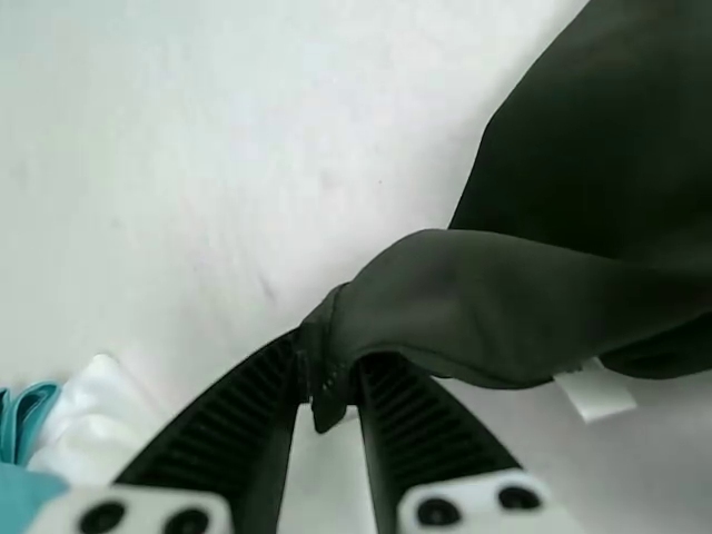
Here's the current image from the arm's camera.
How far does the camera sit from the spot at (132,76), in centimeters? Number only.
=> 26.1
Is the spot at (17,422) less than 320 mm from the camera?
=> Yes.
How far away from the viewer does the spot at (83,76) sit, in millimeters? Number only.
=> 276
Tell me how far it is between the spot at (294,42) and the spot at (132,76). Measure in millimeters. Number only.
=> 95
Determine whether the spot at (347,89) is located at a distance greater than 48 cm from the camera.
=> No.
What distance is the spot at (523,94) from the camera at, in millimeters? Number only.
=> 160
